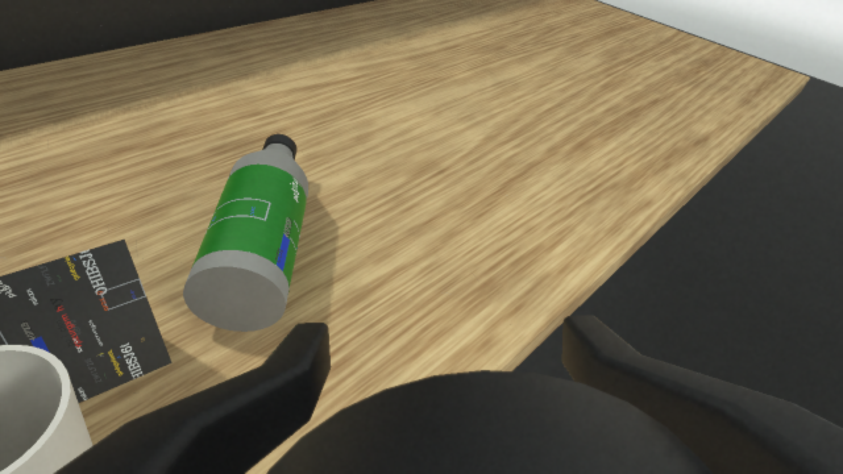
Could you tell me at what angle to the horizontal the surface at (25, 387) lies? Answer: 83°
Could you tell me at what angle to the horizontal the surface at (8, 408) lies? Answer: 83°
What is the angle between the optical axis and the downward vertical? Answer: 49°
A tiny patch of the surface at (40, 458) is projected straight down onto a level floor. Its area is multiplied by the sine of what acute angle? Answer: 6°
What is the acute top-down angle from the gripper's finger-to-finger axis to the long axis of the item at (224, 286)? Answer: 88°
